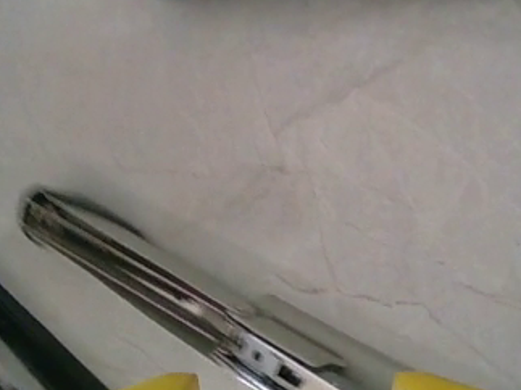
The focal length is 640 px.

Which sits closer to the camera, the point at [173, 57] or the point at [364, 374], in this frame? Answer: the point at [364, 374]
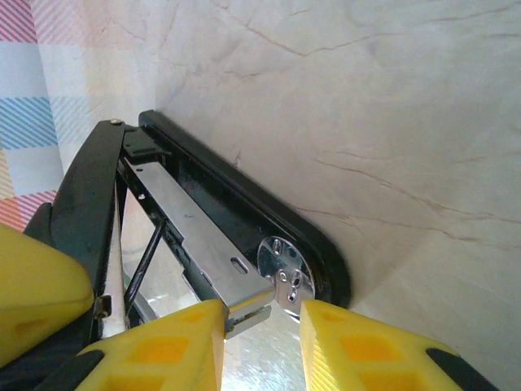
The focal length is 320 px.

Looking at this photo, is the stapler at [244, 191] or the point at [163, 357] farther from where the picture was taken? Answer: the stapler at [244, 191]
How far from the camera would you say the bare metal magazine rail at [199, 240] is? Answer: 11.4cm
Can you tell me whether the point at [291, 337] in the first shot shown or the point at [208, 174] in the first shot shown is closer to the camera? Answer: the point at [291, 337] in the first shot shown
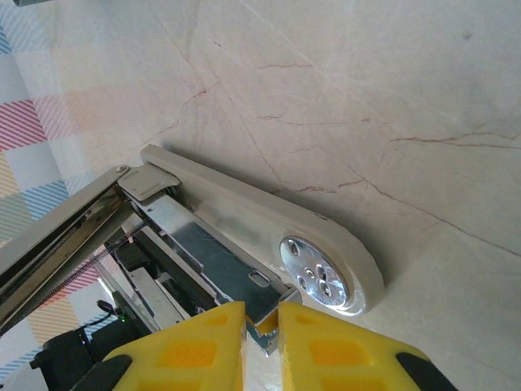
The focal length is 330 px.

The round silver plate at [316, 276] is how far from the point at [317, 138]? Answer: 4.4cm
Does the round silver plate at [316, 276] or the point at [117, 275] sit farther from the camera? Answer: the point at [117, 275]
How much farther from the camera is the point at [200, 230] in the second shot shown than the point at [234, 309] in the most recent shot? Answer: 3.5cm
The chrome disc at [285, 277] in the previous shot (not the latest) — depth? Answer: 11.0cm
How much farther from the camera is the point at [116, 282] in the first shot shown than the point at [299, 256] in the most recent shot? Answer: 18.0cm
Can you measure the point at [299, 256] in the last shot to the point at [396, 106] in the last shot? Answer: 5.5cm
